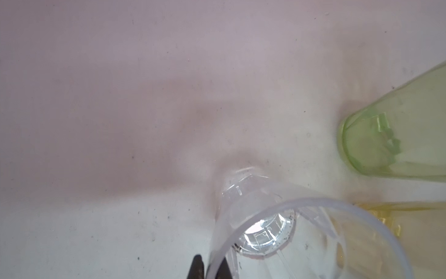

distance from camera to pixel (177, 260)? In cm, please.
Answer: around 15.5cm
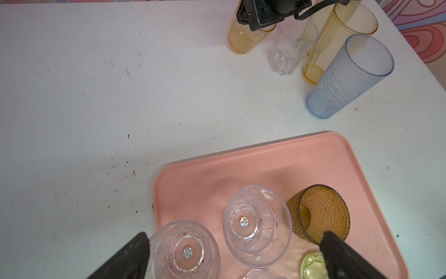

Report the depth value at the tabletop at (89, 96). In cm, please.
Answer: around 35.4cm
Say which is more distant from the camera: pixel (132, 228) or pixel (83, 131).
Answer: pixel (83, 131)
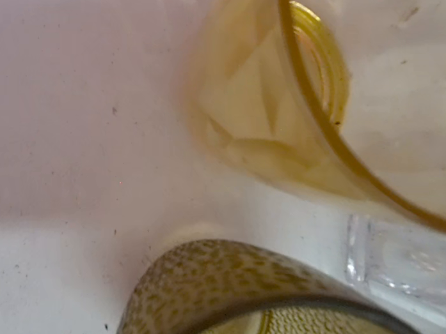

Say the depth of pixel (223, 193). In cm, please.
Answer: around 16.8cm
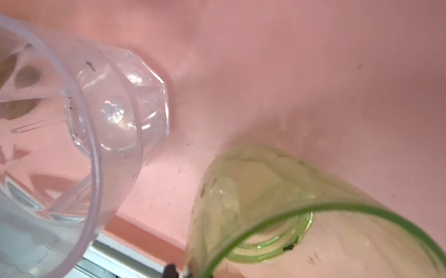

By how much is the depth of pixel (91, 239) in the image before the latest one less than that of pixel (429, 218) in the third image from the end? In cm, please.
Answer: 16.6cm
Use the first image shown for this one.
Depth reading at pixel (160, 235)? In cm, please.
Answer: around 15.6cm
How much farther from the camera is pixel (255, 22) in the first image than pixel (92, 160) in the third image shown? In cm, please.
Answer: 6.1cm
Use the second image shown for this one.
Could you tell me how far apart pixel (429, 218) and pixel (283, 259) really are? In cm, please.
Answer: around 30.9cm
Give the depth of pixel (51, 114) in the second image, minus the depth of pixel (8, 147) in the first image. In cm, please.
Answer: 19.2cm
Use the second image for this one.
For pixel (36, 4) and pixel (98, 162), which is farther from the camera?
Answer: pixel (36, 4)
